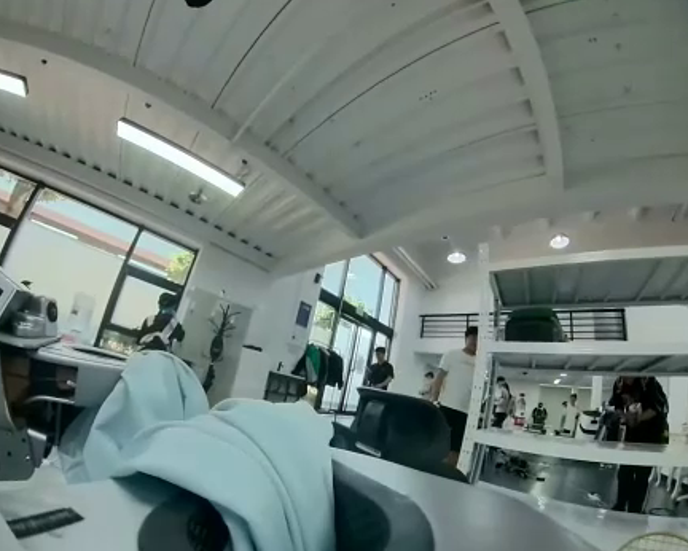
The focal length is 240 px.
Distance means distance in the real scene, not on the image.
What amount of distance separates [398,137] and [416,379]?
7.517 m

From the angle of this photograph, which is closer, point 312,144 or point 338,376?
point 312,144

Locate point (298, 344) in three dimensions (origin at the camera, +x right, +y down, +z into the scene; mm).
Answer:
(-832, 1290, 4304)

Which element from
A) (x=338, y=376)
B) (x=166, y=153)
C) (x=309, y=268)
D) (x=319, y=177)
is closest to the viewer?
(x=166, y=153)

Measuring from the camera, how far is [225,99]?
158.6 cm

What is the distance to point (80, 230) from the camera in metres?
2.124

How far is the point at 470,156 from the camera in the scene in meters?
1.835

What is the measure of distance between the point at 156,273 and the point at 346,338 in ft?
14.329

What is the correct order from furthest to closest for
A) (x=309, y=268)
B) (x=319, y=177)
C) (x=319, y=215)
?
(x=309, y=268)
(x=319, y=215)
(x=319, y=177)

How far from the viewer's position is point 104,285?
2.287 m

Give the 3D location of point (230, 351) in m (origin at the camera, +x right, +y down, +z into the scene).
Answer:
(-1.518, 0.996, 2.868)

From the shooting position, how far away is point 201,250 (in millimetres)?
3246

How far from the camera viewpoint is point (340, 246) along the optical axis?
302.4 cm

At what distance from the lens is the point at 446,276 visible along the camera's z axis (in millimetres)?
8140

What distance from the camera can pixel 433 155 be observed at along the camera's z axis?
1905 millimetres

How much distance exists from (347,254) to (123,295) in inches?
124.01

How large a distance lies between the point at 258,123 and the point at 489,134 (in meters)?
1.753

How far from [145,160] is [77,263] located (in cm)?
170.6

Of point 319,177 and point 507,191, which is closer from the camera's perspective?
point 507,191

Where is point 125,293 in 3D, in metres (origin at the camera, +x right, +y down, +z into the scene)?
(-2.998, 0.135, 2.499)

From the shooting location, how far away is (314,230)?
10.328 feet

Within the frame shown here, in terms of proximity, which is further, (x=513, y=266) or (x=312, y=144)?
(x=312, y=144)

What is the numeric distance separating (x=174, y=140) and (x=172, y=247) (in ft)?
5.946
